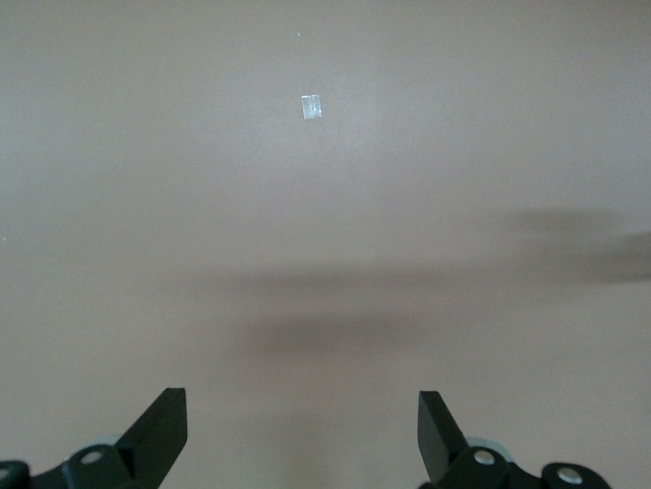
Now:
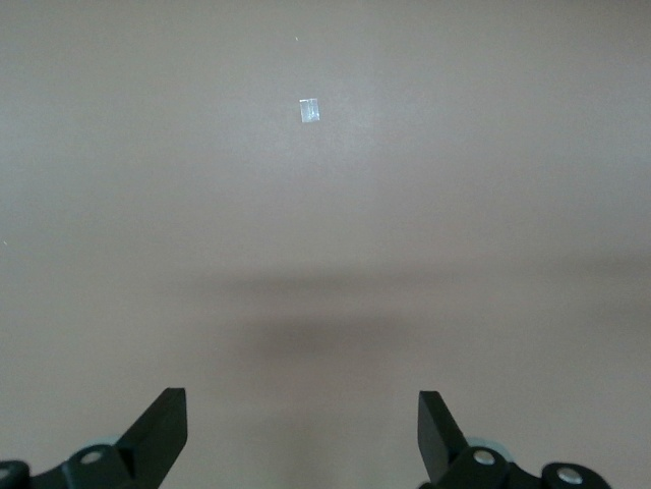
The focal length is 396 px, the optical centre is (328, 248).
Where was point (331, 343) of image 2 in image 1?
[332, 341]
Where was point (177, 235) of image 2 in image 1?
[178, 232]
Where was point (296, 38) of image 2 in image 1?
[298, 33]
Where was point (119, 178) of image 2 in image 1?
[119, 174]
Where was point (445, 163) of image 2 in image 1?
[447, 160]
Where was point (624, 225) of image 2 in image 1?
[627, 223]
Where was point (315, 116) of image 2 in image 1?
[317, 113]
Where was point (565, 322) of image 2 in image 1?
[567, 320]
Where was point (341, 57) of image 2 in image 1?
[343, 53]
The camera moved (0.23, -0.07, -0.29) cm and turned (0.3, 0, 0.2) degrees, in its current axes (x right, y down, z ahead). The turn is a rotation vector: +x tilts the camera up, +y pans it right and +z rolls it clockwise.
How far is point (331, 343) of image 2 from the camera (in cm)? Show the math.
Same point in image 1: (332, 341)
Lens distortion: small
With the camera's turn undone = (332, 341) rotated by (-0.3, 0, -0.2) degrees = (332, 343)
Shift in x = 332 - 331 = 1 px, too small to triangulate
Estimated depth ≈ 59.7 cm
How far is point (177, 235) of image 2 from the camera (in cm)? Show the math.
Same point in image 1: (178, 232)
Lens distortion: small
With the camera's turn undone = (178, 232) rotated by (-0.3, 0, -0.2) degrees = (178, 235)
Shift in x = 178 - 177 = 1 px, too small to triangulate
Estimated depth ≈ 56.4 cm
